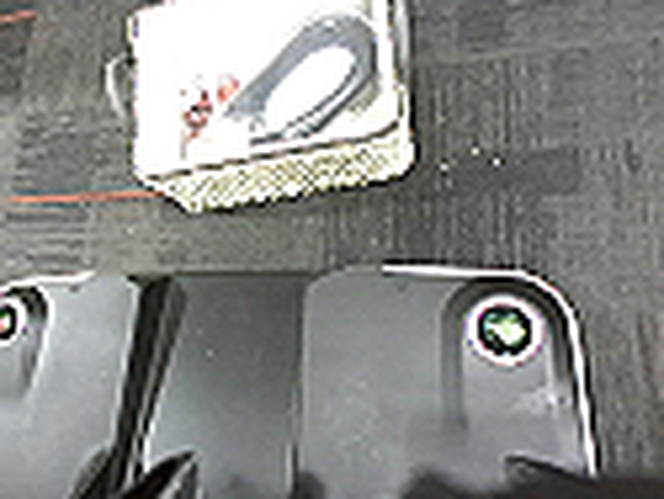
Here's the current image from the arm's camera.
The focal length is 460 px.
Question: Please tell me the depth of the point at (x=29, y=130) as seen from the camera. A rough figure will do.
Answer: Its depth is about 915 mm.

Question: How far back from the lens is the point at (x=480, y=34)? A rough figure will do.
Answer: Roughly 750 mm from the viewpoint.

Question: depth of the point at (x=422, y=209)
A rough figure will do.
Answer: The point at (x=422, y=209) sits about 716 mm away.

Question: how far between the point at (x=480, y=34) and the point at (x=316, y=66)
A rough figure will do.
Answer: ~260 mm

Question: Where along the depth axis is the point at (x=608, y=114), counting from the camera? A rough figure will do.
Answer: The point at (x=608, y=114) sits about 688 mm away.

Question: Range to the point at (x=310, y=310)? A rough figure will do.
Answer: The depth is 440 mm.

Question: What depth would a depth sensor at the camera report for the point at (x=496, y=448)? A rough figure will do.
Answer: 368 mm.

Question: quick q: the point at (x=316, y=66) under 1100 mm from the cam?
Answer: yes

